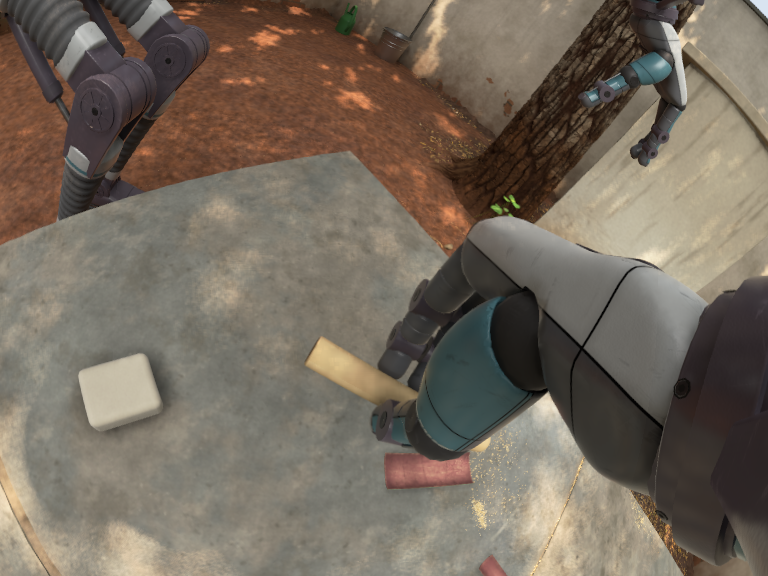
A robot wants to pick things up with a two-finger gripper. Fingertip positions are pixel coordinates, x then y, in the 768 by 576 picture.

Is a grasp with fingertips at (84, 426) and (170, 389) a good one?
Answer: Yes

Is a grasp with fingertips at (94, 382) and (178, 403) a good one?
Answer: No

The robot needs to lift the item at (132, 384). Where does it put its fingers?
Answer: [[112, 356], [135, 437]]

